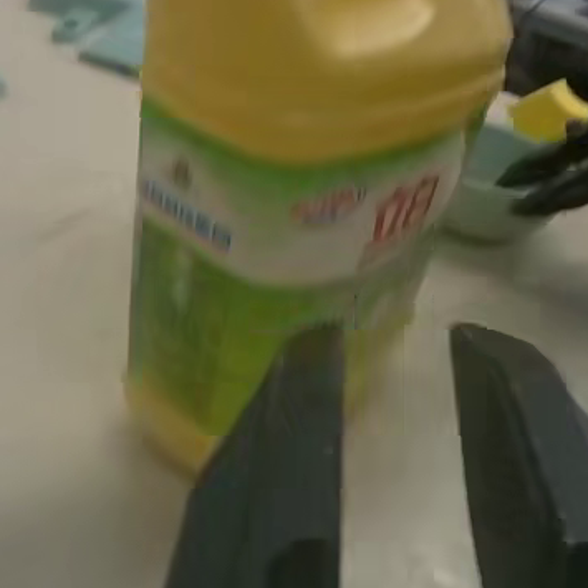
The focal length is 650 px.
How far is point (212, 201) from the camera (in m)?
0.173
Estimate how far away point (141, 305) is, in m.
0.216
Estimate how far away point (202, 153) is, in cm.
16.6
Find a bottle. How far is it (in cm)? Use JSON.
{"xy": [264, 163], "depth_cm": 16.3}
